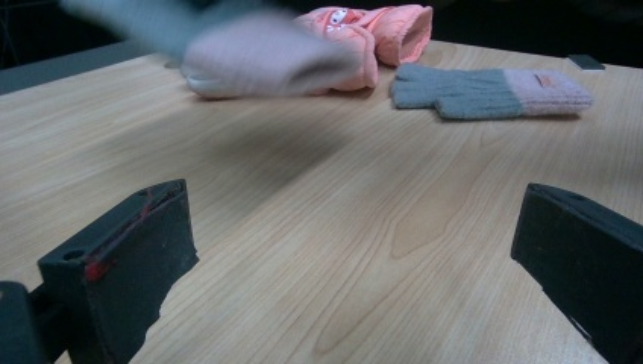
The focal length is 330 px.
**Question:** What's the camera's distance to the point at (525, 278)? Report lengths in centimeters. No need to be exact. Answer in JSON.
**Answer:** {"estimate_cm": 15}

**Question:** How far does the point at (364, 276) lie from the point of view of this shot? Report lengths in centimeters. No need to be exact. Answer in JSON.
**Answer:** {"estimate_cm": 15}

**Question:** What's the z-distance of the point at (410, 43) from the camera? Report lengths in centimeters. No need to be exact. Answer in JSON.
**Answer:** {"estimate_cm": 38}

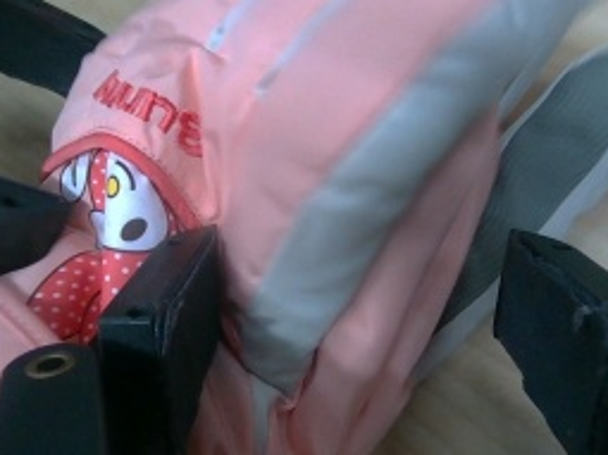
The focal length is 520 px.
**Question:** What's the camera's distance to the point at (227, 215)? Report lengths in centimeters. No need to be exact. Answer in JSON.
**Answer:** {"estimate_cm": 9}

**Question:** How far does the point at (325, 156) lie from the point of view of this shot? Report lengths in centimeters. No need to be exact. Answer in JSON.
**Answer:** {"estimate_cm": 8}

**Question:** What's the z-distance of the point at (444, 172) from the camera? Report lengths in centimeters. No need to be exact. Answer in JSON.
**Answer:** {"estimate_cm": 8}

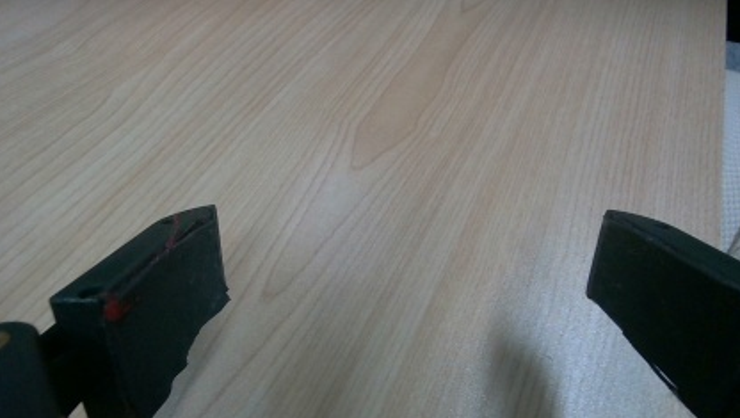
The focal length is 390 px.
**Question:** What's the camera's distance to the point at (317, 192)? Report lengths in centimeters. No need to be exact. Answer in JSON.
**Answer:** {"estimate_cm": 15}

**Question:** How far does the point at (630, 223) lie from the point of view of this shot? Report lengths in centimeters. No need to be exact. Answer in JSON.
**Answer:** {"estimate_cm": 8}

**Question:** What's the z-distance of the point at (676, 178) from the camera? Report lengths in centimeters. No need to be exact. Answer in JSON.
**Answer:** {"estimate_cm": 14}

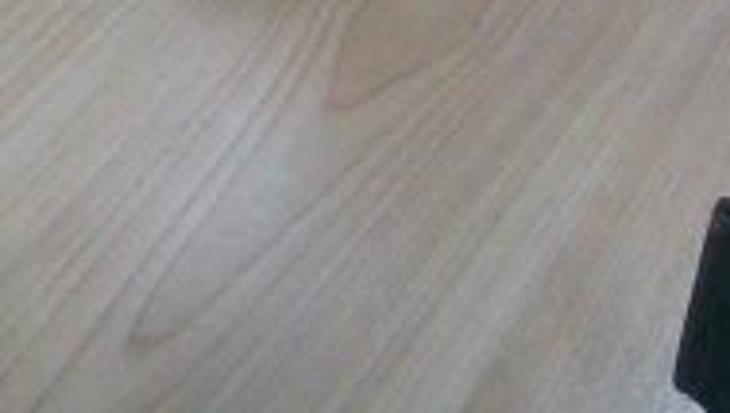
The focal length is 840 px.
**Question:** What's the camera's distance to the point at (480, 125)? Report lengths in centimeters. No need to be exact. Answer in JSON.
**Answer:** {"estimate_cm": 16}

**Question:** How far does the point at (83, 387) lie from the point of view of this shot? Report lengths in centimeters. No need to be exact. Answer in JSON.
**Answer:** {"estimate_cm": 13}

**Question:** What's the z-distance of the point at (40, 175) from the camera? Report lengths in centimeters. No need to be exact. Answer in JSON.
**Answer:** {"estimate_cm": 15}

